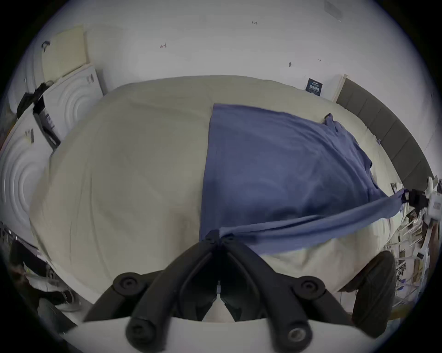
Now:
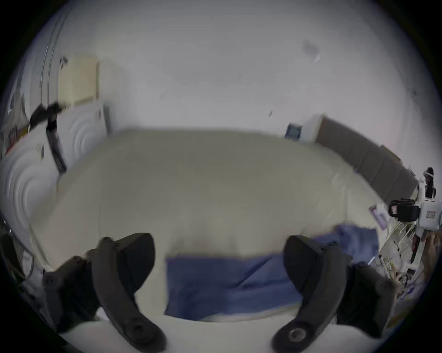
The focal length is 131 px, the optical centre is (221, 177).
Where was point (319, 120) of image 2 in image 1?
[340, 81]
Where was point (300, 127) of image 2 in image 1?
[320, 85]
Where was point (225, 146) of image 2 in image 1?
[242, 92]
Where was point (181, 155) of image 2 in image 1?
[190, 100]
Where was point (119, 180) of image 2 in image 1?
[113, 139]
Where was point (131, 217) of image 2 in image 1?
[127, 181]
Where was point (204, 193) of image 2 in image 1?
[226, 141]
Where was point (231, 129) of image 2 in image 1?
[245, 78]
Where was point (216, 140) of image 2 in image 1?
[231, 87]
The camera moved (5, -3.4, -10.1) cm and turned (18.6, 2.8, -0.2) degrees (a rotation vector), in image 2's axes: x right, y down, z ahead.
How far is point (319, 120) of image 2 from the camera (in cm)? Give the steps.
Match in image 1: (340, 81)
Lens distortion: too large to triangulate
Depth by eye ≈ 106.6 cm
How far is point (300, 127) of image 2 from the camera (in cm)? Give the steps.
Match in image 1: (320, 85)
Lens distortion: too large to triangulate
Depth by eye ≈ 112.7 cm
